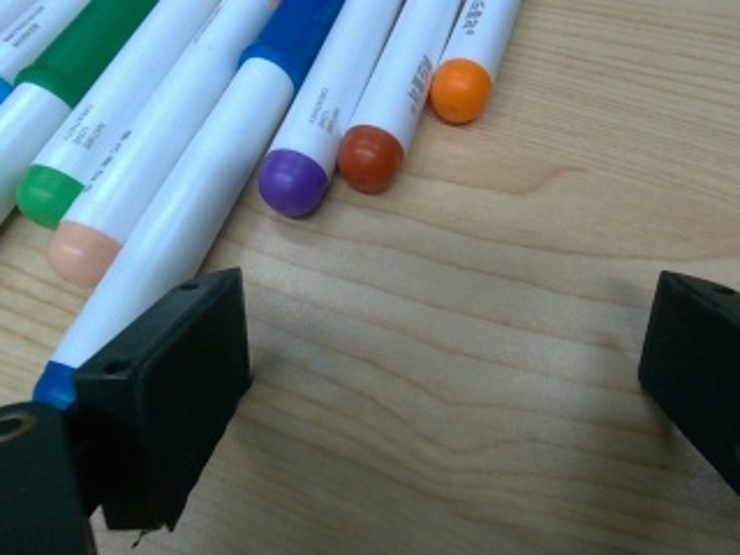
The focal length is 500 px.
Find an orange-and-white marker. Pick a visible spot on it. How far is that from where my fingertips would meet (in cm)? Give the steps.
Where the fingertips would meet: pixel (434, 306), depth ~ 11.2 cm
Orange-and-white marker: pixel (465, 75), depth ~ 12.2 cm
Ahead = object depth - fingertip depth = 12.2 - 11.2 = 1.0 cm
Right of the fingertips ~ 0.8 cm
Down from the fingertips ~ -5.6 cm
Straight-line distance = sqrt(ahead**2 + right**2 + down**2) = sqrt(1.0**2 + 0.8**2 + (-5.6)**2) = 5.7 cm
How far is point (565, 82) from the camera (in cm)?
14.0
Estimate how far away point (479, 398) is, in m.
0.099
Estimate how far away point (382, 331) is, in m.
0.106
